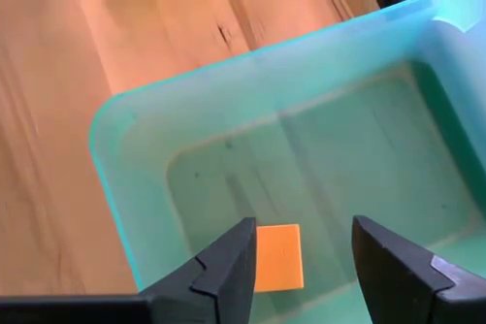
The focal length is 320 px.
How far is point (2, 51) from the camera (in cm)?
18.7
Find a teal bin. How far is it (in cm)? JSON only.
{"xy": [382, 119], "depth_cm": 20.2}
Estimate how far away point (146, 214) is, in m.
0.140
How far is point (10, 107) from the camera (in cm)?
18.2
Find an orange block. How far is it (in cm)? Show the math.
Pixel: (278, 246)
Endpoints: (275, 226), (279, 290)
Apparent size = sqrt((279 - 275)^2 + (290 - 226)^2) = 64 px
Real size: about 3.0 cm
Depth = focal length * real size / apparent size = 320 * 3.0 / 64 = 15.0 cm
